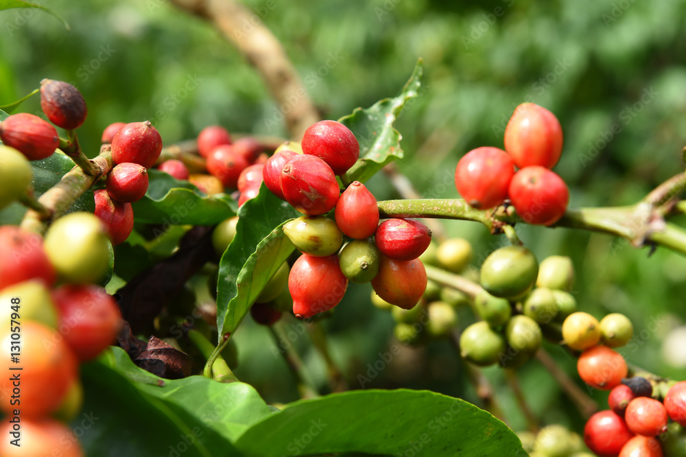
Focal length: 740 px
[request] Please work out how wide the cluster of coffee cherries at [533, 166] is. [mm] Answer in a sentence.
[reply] To fit around the cluster of coffee cherries at [533, 166], the fingers should spread 26 mm.
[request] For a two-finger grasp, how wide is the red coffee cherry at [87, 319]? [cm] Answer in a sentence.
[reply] To fit around the red coffee cherry at [87, 319], the fingers should spread 1.3 cm.
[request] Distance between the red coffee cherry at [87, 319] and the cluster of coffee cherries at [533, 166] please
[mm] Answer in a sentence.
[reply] Measured point to point, the red coffee cherry at [87, 319] and the cluster of coffee cherries at [533, 166] are 116 mm apart.
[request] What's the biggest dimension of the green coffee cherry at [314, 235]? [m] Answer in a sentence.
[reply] Measured end to end, the green coffee cherry at [314, 235] is approximately 0.015 m.
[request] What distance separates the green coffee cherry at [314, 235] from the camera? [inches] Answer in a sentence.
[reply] Along the camera's viewing axis, the green coffee cherry at [314, 235] is 7.0 in out.
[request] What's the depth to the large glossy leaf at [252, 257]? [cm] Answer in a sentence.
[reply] The distance between the lens and the large glossy leaf at [252, 257] is 18.2 cm.
